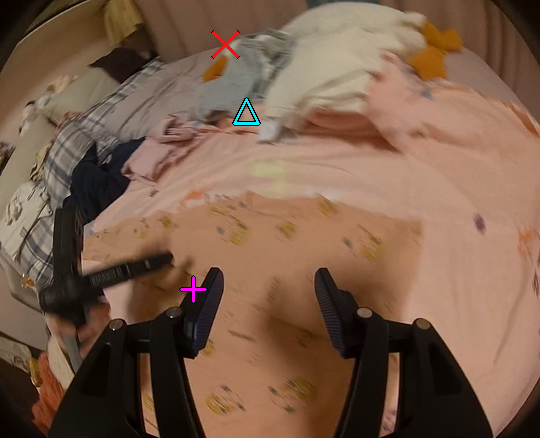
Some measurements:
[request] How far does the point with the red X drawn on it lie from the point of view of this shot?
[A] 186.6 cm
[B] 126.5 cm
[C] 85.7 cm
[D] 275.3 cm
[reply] C
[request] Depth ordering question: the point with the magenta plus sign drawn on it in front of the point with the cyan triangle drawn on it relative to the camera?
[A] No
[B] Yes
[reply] B
